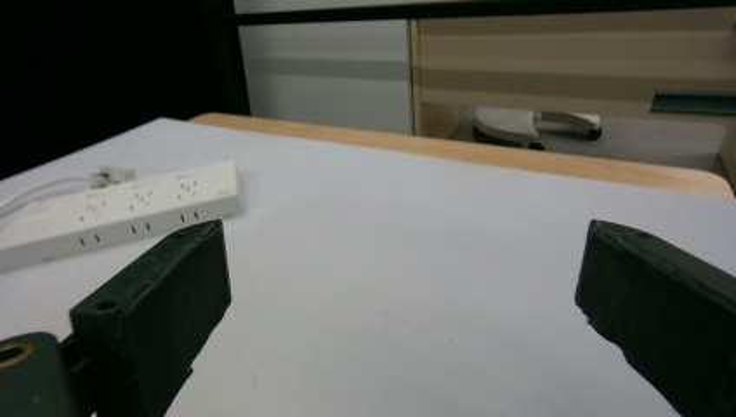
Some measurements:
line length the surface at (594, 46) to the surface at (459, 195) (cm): 114.1
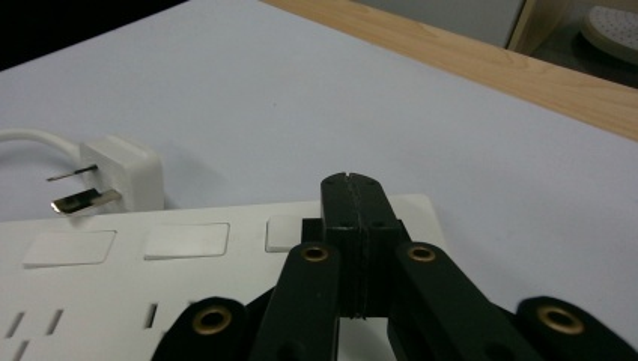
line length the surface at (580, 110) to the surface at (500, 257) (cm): 15.9
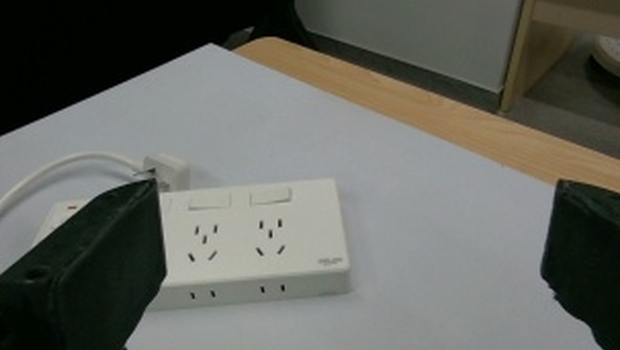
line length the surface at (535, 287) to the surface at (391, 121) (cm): 20.2
